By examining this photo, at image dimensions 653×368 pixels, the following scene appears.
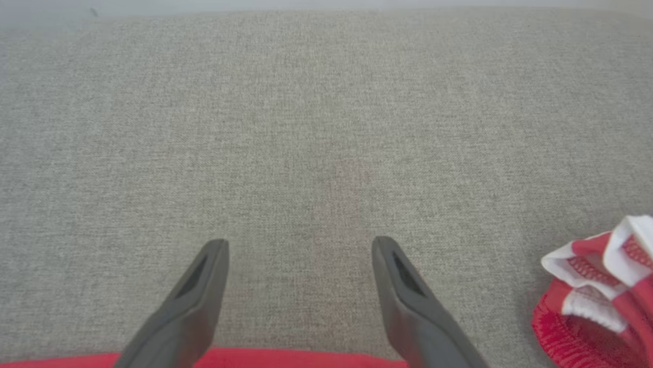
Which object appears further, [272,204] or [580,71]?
[580,71]

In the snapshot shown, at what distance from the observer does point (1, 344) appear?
0.394 ft

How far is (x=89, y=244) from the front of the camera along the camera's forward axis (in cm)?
14.4

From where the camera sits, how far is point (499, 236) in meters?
0.159

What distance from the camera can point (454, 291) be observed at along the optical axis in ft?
0.471

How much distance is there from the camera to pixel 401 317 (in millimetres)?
81

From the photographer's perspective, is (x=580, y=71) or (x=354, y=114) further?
(x=580, y=71)

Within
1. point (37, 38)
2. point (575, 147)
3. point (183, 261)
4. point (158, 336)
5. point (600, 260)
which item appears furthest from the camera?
point (37, 38)

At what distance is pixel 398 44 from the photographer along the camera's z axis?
0.229m

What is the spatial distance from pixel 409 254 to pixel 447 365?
3.37 inches

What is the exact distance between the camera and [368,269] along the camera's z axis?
14.6cm

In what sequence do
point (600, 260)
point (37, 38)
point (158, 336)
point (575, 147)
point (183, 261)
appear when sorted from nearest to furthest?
point (158, 336), point (600, 260), point (183, 261), point (575, 147), point (37, 38)

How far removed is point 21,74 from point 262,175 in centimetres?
15.2

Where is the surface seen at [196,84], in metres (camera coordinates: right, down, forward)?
(-0.070, -0.053, 0.200)

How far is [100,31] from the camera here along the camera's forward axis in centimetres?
22.4

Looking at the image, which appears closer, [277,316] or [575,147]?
[277,316]

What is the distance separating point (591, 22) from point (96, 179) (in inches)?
12.71

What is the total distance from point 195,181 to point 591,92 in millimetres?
223

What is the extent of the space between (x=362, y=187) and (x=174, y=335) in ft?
0.367

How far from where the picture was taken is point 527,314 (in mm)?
141

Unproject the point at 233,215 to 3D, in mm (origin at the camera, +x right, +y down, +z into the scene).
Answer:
(-40, 14, 155)

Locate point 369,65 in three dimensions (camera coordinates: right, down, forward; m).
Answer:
(0.024, -0.065, 0.216)

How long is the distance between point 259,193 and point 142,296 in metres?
0.064
